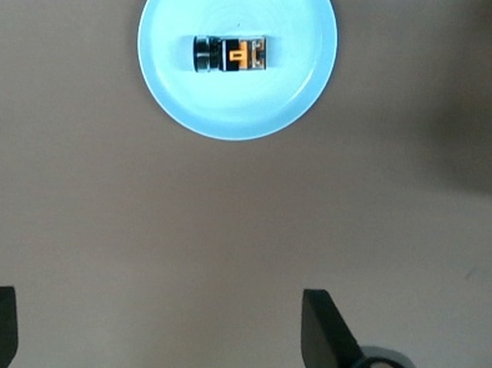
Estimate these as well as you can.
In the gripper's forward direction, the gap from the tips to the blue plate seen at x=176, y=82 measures 32.5 centimetres.
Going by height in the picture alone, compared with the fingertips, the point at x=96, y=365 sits lower.
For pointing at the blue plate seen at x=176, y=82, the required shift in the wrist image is up.
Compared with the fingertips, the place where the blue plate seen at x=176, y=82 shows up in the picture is higher.
